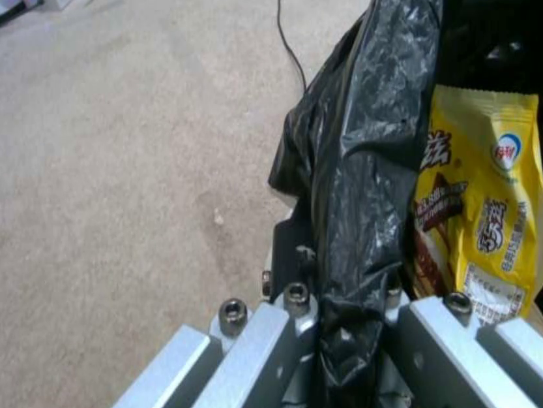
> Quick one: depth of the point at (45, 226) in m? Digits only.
0.577
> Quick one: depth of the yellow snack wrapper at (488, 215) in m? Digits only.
0.188
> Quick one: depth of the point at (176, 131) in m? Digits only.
0.697
